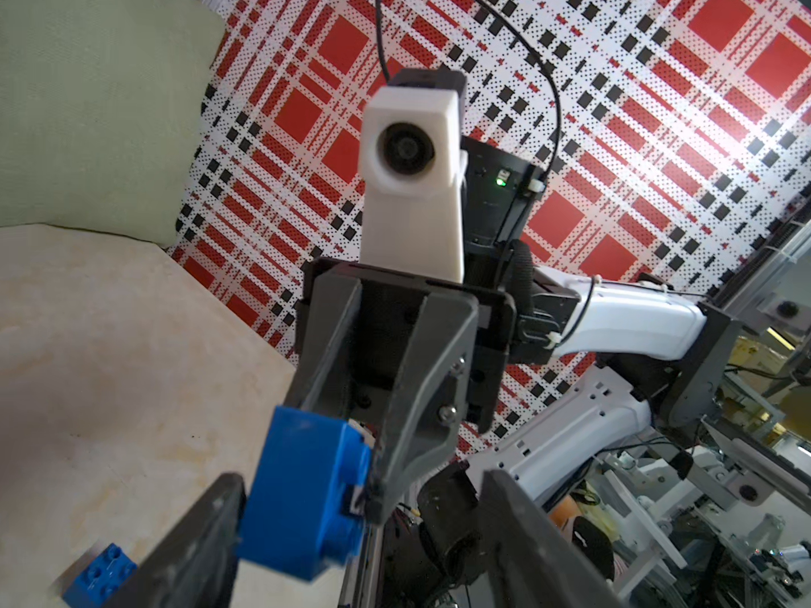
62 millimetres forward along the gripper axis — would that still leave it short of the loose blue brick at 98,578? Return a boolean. True
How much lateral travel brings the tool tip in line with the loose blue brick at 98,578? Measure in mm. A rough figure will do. 173 millimetres left
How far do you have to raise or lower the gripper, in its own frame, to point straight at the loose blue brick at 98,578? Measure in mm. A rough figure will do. 194 millimetres down
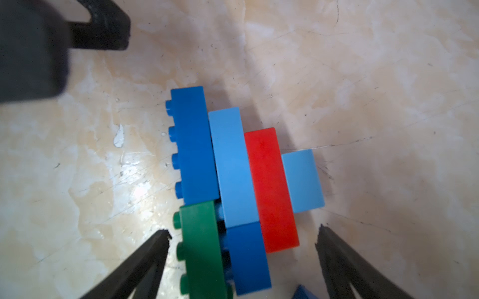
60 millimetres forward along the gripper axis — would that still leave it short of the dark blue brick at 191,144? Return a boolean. False
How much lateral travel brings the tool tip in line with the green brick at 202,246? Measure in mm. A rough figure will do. 21 millimetres left
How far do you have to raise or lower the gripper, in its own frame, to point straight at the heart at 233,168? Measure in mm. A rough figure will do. 33 millimetres up
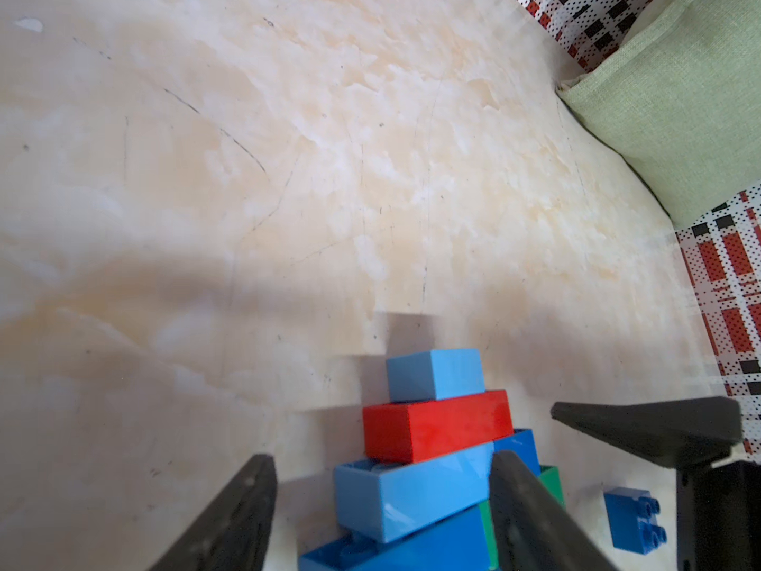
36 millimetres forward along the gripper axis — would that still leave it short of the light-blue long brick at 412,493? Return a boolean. False
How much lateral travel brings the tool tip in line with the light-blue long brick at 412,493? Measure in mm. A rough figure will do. 11 millimetres right
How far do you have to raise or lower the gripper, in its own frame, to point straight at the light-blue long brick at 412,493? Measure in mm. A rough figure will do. 36 millimetres down
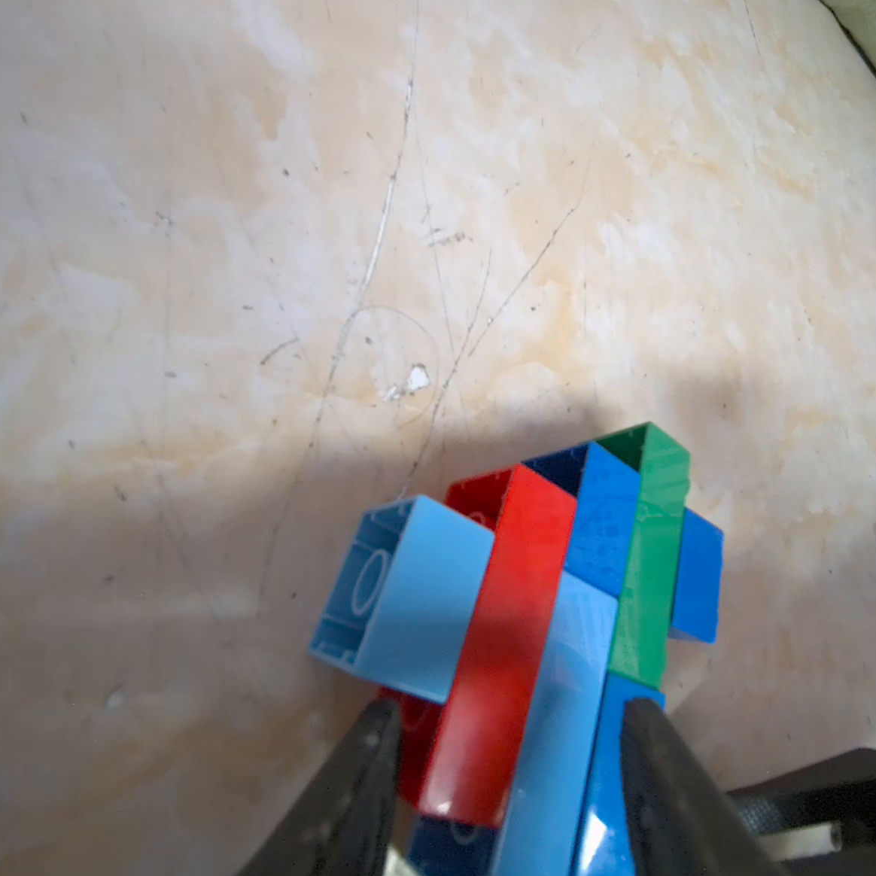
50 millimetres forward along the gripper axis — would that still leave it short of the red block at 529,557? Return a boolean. False
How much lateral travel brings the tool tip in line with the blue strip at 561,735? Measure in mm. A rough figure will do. 11 millimetres right
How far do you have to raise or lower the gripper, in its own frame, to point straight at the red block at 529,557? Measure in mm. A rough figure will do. 19 millimetres up
